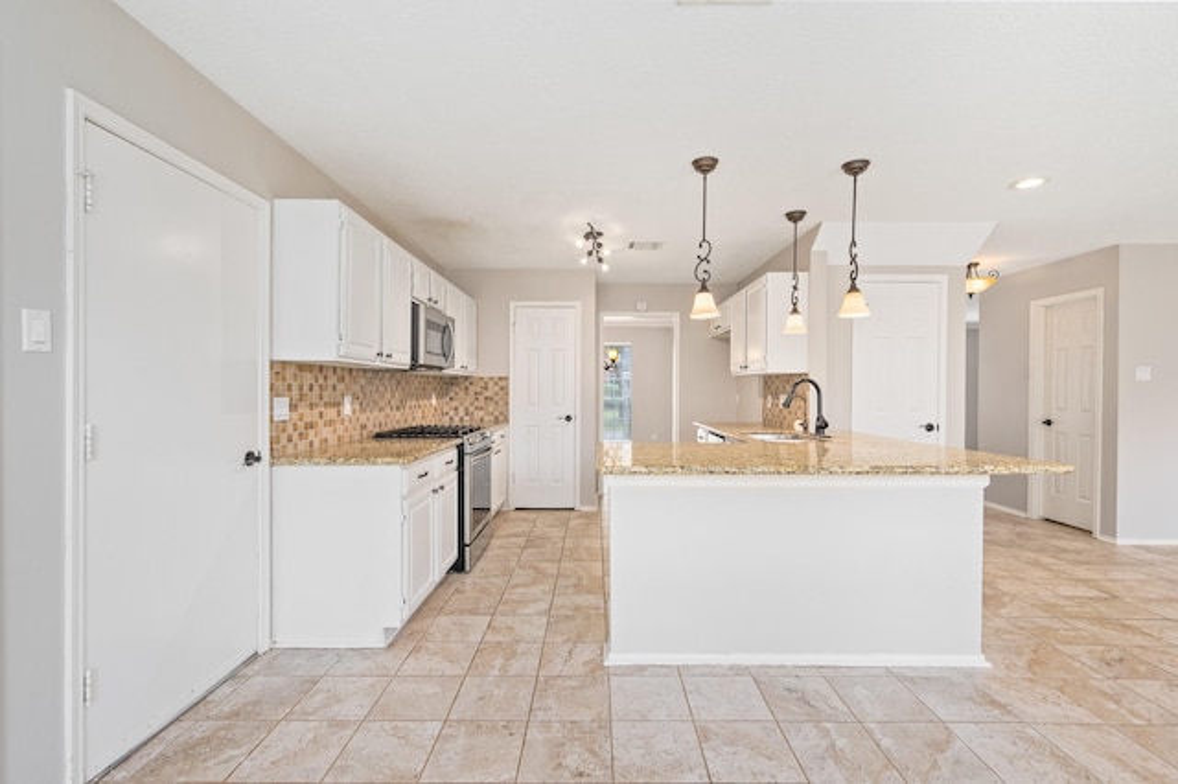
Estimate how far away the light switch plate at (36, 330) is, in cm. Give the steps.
Opposite edges: (36, 309), (36, 352)
True size: about 11.4 cm
Size in pixels = 352 - 309 = 43 px
Focal length: about 540 px
Distance = focal length * true size / size in pixels = 540 * 11.4 / 43 = 143.2 cm
